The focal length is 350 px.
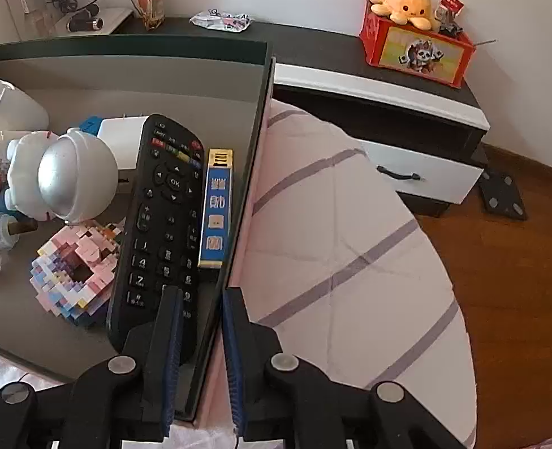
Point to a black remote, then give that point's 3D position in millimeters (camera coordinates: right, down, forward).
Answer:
[164, 209], at (-58, -8, 174)

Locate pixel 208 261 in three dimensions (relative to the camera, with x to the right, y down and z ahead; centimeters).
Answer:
(-3.2, 1.8, 16.5)

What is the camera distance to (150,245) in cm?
15.6

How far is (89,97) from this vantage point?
0.255 m

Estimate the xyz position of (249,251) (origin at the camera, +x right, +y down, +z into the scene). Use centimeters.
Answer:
(-1.5, 1.5, 19.3)

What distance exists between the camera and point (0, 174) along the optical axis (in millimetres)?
178

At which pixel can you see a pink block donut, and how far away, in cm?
(79, 271), 15.0 cm

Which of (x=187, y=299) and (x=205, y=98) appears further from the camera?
(x=205, y=98)

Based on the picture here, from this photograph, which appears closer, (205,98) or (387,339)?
(387,339)

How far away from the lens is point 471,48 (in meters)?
0.830

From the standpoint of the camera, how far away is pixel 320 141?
25.0cm

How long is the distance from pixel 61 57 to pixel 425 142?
3.139 ft

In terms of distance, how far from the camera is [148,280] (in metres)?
0.147

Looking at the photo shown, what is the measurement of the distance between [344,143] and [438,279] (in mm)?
121

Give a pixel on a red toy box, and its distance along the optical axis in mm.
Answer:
(415,47), 869 mm

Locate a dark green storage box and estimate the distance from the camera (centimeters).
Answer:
[127, 46], 22.8 centimeters

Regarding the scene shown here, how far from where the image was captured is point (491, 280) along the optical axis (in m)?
1.058

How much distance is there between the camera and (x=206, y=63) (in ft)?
0.792

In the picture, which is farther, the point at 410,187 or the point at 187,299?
the point at 410,187

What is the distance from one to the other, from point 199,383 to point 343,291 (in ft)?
0.337

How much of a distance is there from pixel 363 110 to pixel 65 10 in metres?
1.090
